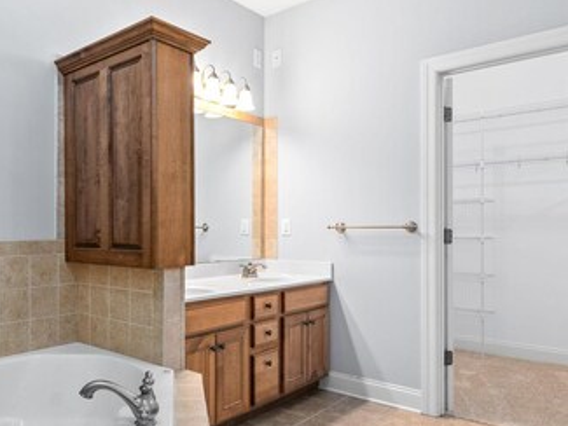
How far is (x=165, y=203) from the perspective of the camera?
6.19 feet

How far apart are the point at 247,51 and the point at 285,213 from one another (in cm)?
118

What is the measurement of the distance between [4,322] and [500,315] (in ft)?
13.2

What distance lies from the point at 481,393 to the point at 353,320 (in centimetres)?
97

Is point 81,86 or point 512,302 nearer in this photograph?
point 81,86

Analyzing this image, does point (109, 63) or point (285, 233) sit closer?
point (109, 63)

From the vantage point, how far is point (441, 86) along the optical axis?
3109 mm

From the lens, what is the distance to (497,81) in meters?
4.74

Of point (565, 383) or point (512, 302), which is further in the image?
point (512, 302)

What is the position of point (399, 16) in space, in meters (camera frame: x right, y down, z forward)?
(0.65, -1.18, 3.23)

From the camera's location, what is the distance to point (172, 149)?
1.93m

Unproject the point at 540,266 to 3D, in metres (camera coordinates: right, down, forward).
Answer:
(1.98, 0.44, 4.49)

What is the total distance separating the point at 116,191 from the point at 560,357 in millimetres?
3840

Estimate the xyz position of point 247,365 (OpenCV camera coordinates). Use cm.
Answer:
(-21, 82, 262)

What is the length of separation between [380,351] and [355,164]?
46.1 inches

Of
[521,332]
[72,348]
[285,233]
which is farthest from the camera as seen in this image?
[521,332]

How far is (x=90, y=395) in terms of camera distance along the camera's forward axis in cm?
137

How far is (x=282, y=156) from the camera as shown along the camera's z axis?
3.60 meters

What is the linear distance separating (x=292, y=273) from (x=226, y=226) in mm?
590

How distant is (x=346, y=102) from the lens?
3.38 m

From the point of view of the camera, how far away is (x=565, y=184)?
442cm

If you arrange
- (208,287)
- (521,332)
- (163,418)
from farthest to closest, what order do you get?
(521,332) → (208,287) → (163,418)

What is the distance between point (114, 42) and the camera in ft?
6.43
